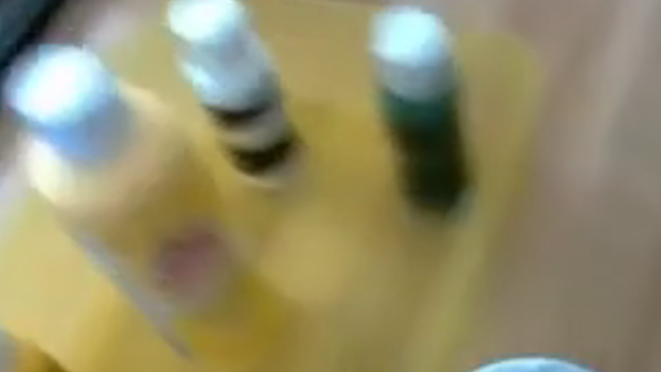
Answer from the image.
the big yellow bottle at (114, 163) grip opening: 0.05 m
